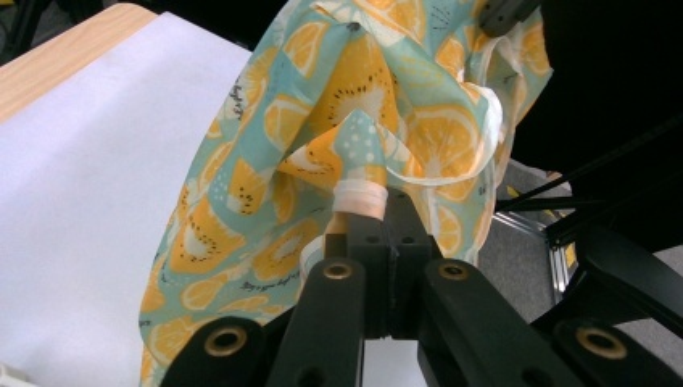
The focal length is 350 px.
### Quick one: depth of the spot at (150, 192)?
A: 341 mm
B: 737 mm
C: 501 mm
A: 341 mm

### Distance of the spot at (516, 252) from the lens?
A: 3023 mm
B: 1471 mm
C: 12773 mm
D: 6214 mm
B: 1471 mm

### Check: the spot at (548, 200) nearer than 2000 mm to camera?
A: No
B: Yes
B: Yes

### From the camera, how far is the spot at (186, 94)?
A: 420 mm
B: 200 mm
A: 420 mm

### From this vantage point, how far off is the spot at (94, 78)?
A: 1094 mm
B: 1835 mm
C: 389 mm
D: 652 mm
C: 389 mm

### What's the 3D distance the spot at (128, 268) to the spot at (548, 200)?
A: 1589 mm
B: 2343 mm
A: 1589 mm

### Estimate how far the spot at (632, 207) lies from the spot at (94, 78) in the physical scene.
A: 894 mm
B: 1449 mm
B: 1449 mm

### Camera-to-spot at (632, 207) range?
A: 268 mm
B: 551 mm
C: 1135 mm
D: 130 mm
C: 1135 mm

